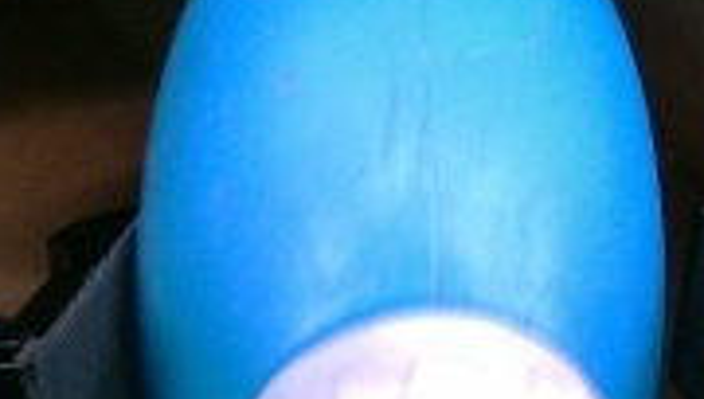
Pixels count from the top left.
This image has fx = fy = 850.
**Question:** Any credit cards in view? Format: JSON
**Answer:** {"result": false}

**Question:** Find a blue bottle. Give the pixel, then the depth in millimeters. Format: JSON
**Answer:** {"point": [400, 138], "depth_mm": 76}

